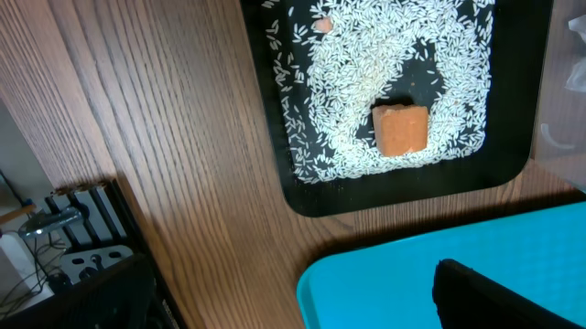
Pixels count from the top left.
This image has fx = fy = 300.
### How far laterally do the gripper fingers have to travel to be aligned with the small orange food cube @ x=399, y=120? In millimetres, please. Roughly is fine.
Estimate: 79 mm right.

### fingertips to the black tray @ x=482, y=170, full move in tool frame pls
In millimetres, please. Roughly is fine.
Go 168 mm right, 47 mm down and 163 mm forward.

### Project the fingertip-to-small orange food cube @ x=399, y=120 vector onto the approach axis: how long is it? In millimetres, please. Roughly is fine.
That'd be 143 mm.

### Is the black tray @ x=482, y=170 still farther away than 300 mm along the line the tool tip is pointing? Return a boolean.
false

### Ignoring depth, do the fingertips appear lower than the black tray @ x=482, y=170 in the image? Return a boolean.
True.

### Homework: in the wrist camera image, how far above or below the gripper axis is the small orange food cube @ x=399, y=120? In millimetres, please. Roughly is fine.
Go 5 mm up.

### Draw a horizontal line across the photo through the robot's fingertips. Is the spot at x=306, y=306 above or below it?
The spot at x=306, y=306 appears below the robot's fingertips in the photo.

